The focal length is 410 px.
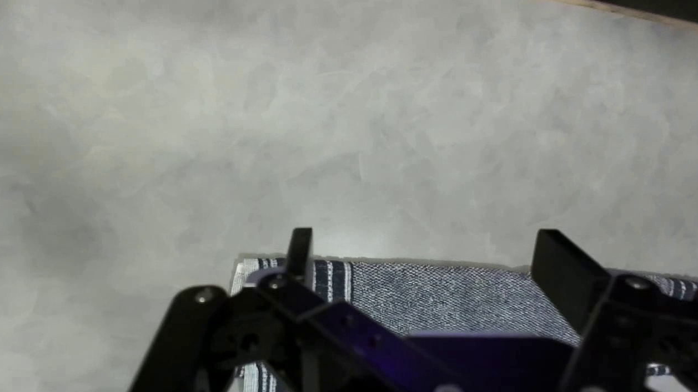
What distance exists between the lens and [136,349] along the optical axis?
0.396 meters

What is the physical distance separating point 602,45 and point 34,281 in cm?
66.0

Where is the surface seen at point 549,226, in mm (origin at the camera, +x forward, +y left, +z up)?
(514, -253, -39)

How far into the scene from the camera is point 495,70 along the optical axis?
461 millimetres

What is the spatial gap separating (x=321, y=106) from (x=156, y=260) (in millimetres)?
218

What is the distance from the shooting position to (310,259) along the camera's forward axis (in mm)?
136

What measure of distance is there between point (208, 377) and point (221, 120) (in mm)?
329

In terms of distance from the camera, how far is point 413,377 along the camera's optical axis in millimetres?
72

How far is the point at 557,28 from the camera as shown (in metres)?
0.478

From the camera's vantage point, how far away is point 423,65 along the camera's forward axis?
0.436 m

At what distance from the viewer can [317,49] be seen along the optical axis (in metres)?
0.403

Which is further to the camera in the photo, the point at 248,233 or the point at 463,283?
the point at 463,283

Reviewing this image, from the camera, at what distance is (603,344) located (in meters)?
0.083

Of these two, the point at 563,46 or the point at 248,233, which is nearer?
the point at 248,233

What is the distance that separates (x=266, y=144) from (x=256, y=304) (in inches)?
12.03

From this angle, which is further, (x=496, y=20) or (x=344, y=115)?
(x=496, y=20)

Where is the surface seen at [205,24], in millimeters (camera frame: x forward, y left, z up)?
(372, 130, 157)
